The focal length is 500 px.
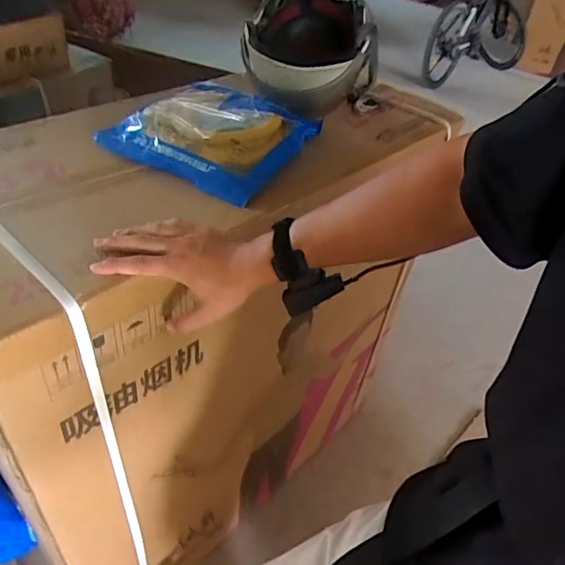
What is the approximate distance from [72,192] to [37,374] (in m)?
0.274

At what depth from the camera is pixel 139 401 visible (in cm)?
68.1

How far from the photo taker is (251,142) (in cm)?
75.8

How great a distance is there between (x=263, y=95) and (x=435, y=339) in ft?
3.729

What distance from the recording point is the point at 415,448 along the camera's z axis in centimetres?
175.7

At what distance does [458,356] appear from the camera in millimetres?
1745

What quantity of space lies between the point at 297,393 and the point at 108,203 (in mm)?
643

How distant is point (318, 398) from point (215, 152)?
0.727m

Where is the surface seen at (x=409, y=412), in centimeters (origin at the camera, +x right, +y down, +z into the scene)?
(45.1, 45.9, 175.3)

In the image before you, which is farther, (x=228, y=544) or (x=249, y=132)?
(x=228, y=544)

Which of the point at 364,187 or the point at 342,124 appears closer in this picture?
the point at 364,187

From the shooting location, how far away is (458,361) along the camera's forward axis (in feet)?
5.746

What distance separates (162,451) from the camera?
2.711 ft

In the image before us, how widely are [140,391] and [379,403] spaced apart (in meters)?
1.218

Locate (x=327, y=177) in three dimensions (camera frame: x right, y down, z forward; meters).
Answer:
(0.070, -0.161, 0.763)

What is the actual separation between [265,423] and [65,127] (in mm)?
719

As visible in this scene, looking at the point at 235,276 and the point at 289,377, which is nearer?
the point at 235,276

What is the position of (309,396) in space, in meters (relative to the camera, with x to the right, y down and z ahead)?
(0.066, 0.276, 1.198)

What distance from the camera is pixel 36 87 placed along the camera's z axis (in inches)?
53.49

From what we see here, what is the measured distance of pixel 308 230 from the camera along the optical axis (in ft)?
1.684

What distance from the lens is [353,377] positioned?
139.8 centimetres

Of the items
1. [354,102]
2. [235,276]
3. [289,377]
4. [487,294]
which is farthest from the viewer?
[487,294]

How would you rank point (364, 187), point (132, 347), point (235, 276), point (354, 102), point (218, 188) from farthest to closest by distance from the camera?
point (354, 102), point (218, 188), point (132, 347), point (235, 276), point (364, 187)
